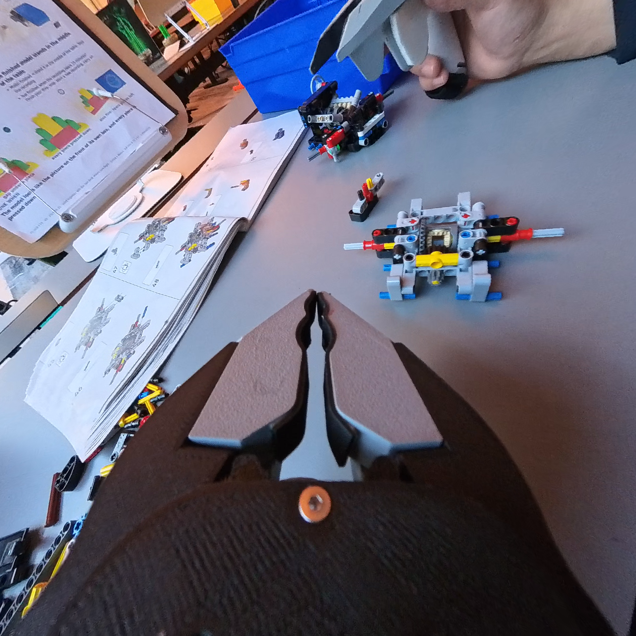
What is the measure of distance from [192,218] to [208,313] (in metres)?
0.150

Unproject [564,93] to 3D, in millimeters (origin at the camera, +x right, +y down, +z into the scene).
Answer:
(212, -193, 230)

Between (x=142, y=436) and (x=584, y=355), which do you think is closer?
(x=142, y=436)

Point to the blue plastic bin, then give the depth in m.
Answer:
(275, 51), 0.382 m

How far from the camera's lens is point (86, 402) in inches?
10.02

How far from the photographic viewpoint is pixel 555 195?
183mm

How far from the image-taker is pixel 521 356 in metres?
0.142

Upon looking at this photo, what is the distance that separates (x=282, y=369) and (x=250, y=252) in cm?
22.8

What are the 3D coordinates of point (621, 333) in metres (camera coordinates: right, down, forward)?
(0.149, 0.008, 0.131)

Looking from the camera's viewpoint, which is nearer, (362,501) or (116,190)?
(362,501)

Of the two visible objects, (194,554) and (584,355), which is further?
(584,355)

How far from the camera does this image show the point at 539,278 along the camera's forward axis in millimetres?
159

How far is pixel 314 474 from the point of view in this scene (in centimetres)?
15.1

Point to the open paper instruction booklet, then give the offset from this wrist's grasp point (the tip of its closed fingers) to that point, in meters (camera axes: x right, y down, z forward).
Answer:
(137,309), offset (-0.201, 0.006, 0.147)

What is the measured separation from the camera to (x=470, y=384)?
14.5 cm

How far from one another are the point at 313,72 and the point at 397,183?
0.123 m

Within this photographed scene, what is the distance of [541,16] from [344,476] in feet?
1.249

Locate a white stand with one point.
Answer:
[119,208]

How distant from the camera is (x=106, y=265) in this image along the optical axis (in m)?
0.355

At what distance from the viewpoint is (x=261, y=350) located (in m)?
0.092
